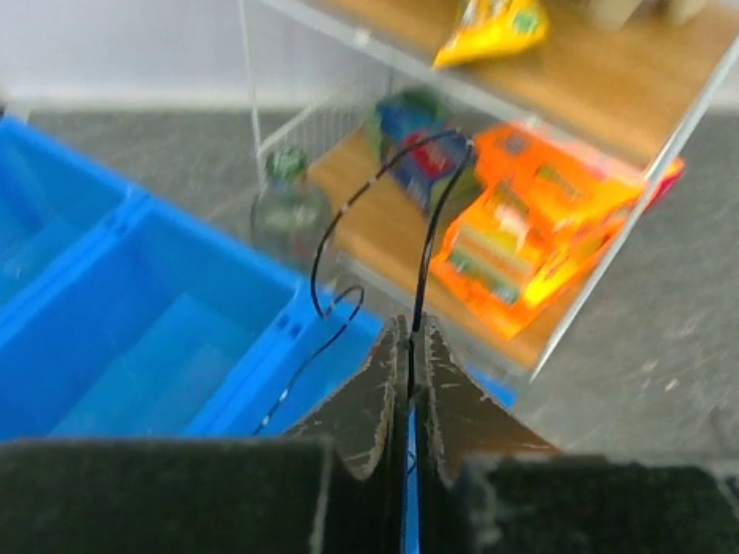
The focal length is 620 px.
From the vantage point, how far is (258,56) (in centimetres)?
66.6

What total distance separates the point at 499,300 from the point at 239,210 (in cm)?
26.7

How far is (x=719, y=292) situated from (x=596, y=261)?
14.4 cm

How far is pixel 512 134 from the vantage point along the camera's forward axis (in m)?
0.468

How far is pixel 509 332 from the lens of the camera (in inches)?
20.42

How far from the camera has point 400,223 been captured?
59.0 cm

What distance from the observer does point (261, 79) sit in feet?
2.265

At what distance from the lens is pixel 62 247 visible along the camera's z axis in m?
0.574

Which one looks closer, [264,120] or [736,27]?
[736,27]

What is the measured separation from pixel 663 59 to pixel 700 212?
0.319m

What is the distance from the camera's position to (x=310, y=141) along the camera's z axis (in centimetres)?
64.4

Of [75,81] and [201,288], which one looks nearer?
[201,288]

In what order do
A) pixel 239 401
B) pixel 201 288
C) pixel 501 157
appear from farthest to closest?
1. pixel 201 288
2. pixel 501 157
3. pixel 239 401

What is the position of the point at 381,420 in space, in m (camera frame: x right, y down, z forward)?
(0.002, 0.020, 0.087)

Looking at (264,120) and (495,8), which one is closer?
(495,8)

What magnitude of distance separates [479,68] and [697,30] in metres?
0.158

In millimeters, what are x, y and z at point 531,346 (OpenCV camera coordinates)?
(138, 59, 520)

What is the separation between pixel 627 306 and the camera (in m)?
0.558

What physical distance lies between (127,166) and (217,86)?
13.6 centimetres

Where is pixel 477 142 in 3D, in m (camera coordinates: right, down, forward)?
(0.082, -0.102, 0.462)

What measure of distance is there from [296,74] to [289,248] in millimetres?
308

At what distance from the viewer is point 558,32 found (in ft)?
1.220

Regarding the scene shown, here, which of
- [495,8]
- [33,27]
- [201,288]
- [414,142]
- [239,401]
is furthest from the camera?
[33,27]
